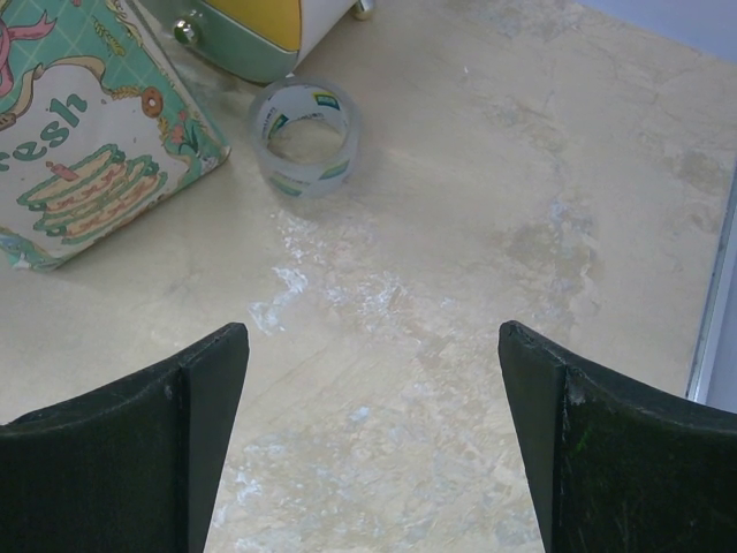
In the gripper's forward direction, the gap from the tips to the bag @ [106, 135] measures 17 cm.
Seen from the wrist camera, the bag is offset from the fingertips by 17 cm left.
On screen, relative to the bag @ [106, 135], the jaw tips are lower.
